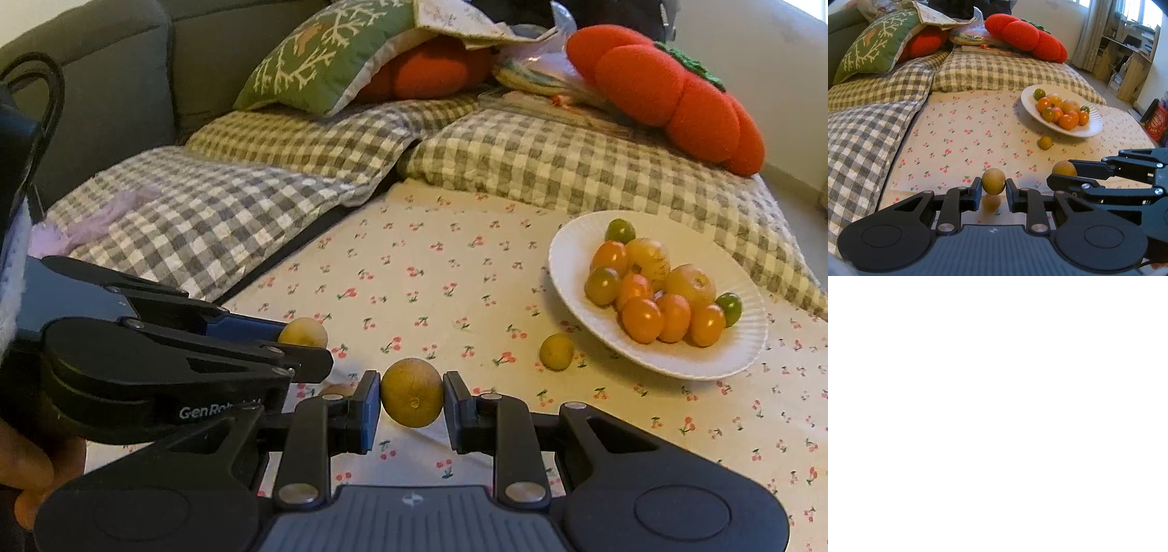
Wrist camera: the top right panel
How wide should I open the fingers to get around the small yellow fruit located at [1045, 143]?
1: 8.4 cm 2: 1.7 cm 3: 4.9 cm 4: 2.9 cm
4

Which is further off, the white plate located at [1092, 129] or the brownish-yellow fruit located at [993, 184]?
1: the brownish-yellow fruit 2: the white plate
2

